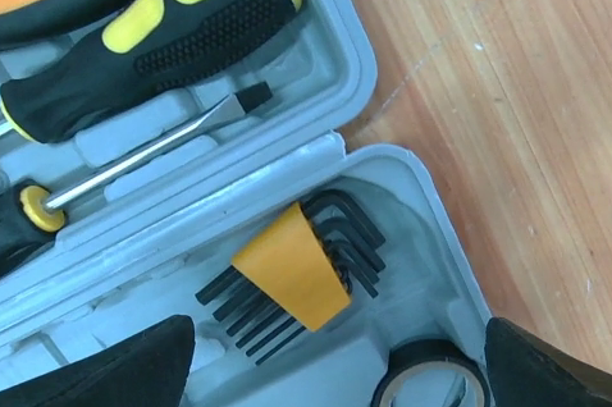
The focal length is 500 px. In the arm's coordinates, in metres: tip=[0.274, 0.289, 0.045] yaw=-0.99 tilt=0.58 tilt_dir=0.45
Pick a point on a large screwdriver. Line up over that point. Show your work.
Large screwdriver: at (204, 14)
Spot straight below the gripper: (335, 315)
Offset right in the image ≈ -0.032 m
Offset up in the image ≈ 0.086 m
Image right, in the arm's axes = (cos(yaw), sin(yaw)) = (cos(-0.99), sin(-0.99)) = (0.549, -0.836)
Image up, in the arm's axes = (-sin(yaw), cos(yaw)) = (0.836, 0.549)
Move = offset right · image right + offset up · image up = -0.032 · (0.549, -0.836) + 0.086 · (0.836, 0.549) = (0.054, 0.074) m
New position = tip + move = (0.274, 0.289) + (0.054, 0.074) = (0.328, 0.363) m
Length of the move = √(0.054² + 0.074²) = 0.092 m
Lined up before the move (within 0.02 m)? 0.092 ≥ 0.02, so no
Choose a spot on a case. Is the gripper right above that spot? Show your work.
Case: at (141, 245)
Spot straight below the gripper: (335, 315)
Offset right in the image ≈ -0.056 m
Offset up in the image ≈ 0.026 m
Image right, in the arm's axes = (cos(yaw), sin(yaw)) = (cos(-0.99), sin(-0.99)) = (0.549, -0.836)
Image up, in the arm's axes = (-sin(yaw), cos(yaw)) = (0.836, 0.549)
Move = offset right · image right + offset up · image up = -0.056 · (0.549, -0.836) + 0.026 · (0.836, 0.549) = (-0.009, 0.061) m
New position = tip + move = (0.274, 0.289) + (-0.009, 0.061) = (0.265, 0.350) m
Length of the move = √((-0.009)² + 0.061²) = 0.062 m
Lined up (within 0.02 m)? 0.062 ≥ 0.02, so no
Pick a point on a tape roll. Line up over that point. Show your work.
Tape roll: at (432, 398)
Spot straight below the gripper: (335, 315)
Offset right in the image ≈ 0.034 m
Offset up in the image ≈ -0.034 m
Image right, in the arm's axes = (cos(yaw), sin(yaw)) = (cos(-0.99), sin(-0.99)) = (0.549, -0.836)
Image up, in the arm's axes = (-sin(yaw), cos(yaw)) = (0.836, 0.549)
Move = offset right · image right + offset up · image up = 0.034 · (0.549, -0.836) + (-0.034) · (0.836, 0.549) = (-0.010, -0.047) m
New position = tip + move = (0.274, 0.289) + (-0.010, -0.047) = (0.264, 0.242) m
Length of the move = √((-0.010)² + (-0.047)²) = 0.048 m
Lined up before the move (within 0.02 m)? 0.048 ≥ 0.02, so no
